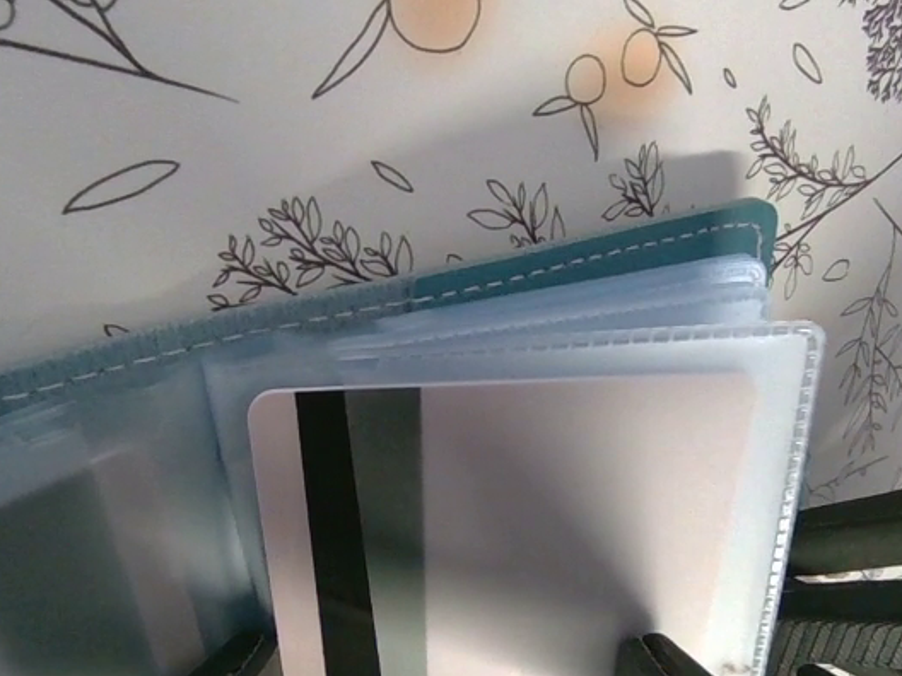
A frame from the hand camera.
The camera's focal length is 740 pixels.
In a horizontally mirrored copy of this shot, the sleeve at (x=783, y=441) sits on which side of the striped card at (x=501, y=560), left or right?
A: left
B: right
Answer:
A: left
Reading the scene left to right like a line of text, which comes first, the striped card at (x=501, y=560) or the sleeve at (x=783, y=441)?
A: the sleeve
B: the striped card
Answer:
B: the striped card
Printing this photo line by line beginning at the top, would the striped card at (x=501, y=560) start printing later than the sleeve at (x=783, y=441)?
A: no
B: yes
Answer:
B: yes
